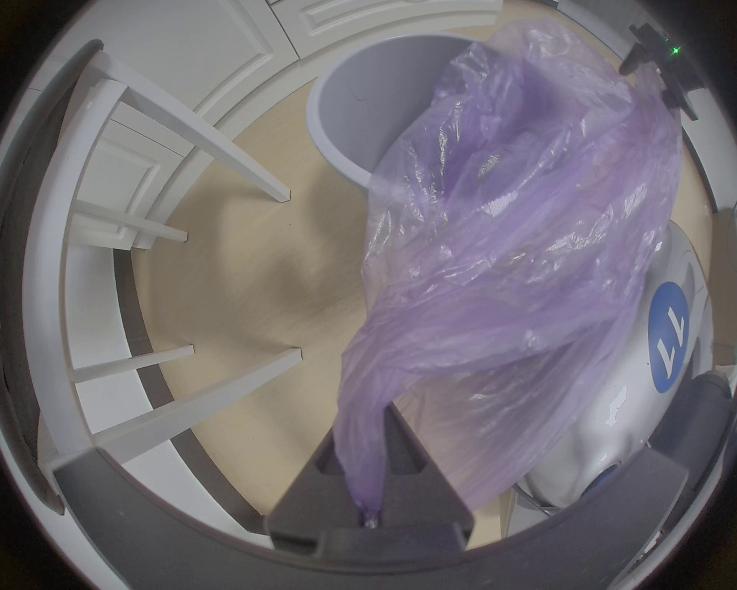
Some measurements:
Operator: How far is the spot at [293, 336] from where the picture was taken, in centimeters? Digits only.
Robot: 37.9
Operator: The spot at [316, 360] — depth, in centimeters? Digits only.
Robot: 36.8
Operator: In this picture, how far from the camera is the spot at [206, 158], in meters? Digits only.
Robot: 0.405
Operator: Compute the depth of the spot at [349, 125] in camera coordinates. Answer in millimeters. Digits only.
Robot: 164
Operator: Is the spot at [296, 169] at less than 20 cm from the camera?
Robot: No
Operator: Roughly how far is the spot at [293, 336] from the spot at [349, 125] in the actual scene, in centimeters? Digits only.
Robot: 35.9
